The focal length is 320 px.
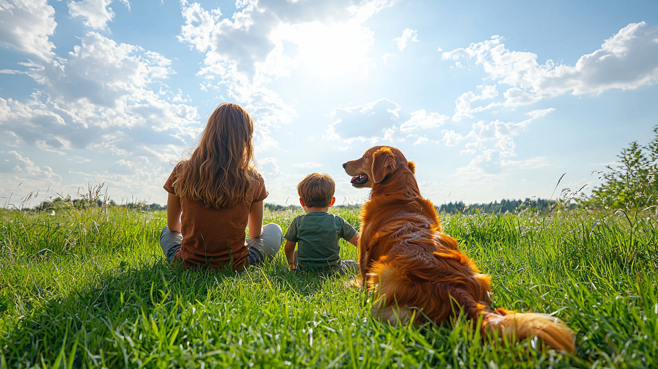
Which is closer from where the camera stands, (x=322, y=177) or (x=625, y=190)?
(x=322, y=177)

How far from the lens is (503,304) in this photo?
236cm

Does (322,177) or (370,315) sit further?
(322,177)

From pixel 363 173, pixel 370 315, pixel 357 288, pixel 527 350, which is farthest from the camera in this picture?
pixel 363 173

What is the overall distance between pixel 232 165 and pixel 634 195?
214 inches

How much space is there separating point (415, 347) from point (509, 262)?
7.20 ft

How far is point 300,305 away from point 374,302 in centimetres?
51

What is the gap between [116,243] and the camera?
16.8 ft

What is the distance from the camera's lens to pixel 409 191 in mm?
3238

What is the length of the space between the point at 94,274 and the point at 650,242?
17.4ft

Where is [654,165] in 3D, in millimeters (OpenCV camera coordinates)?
(4665, -269, 4531)

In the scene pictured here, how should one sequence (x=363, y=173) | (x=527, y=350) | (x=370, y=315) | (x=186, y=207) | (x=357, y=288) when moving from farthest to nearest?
1. (x=363, y=173)
2. (x=186, y=207)
3. (x=357, y=288)
4. (x=370, y=315)
5. (x=527, y=350)

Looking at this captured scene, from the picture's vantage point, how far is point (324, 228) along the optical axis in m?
3.64

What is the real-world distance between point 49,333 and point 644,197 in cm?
639

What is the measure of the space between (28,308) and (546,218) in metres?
6.16

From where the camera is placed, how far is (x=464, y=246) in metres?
4.32

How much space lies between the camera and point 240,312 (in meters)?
2.11

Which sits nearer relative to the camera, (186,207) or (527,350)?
(527,350)

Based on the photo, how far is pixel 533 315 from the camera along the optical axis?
1.69 meters

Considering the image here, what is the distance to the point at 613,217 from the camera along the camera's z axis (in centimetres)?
401

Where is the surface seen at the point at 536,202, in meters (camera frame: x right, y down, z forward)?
(3.81, 0.33, 5.81)

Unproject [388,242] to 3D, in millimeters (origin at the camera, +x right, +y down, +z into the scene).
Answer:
(486, 471, 2584)

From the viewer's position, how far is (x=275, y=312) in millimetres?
2072
